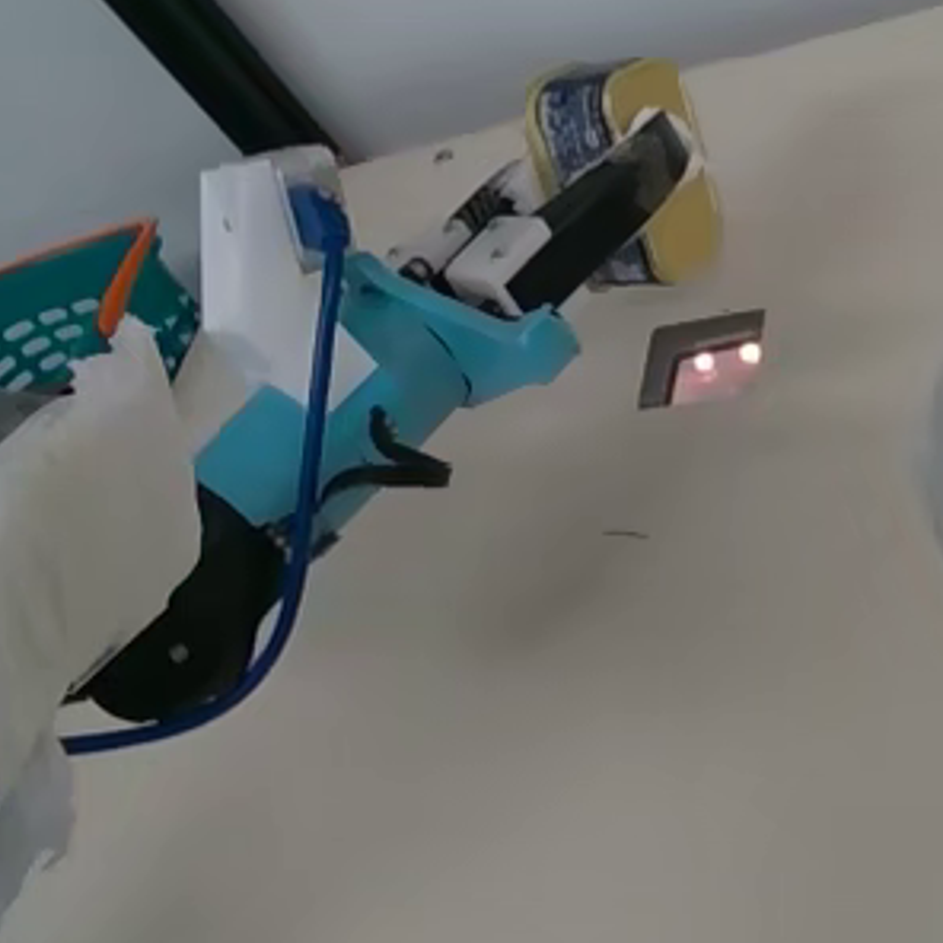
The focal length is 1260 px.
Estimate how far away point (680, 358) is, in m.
0.624
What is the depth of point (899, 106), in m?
0.651
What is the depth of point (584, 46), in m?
0.822
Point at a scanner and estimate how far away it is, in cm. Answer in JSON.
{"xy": [702, 358], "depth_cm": 61.6}
